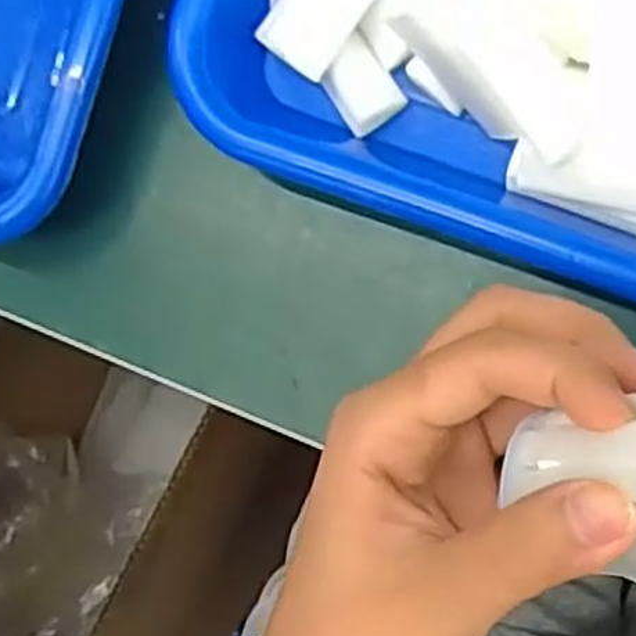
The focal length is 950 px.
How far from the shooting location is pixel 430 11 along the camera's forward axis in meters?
0.28

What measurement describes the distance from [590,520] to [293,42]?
16.1 cm

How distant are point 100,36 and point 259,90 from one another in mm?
44

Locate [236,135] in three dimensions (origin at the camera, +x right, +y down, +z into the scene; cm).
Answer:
(-2.1, -4.9, 28.9)

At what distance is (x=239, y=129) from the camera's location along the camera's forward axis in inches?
11.42

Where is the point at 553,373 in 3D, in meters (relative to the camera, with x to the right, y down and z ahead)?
(0.050, 0.012, 0.200)

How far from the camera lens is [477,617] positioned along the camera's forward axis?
0.642ft

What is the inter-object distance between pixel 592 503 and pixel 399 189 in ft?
0.43

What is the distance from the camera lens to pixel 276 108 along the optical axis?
296 millimetres

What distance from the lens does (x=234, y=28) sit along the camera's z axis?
11.48 inches

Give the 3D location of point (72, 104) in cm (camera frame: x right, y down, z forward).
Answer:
(-6.5, -5.6, 29.4)

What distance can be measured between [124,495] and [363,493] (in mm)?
693

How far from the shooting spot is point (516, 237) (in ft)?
0.93

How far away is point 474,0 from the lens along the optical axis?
270 mm

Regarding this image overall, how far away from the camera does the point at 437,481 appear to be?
9.87 inches

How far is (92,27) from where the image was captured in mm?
295
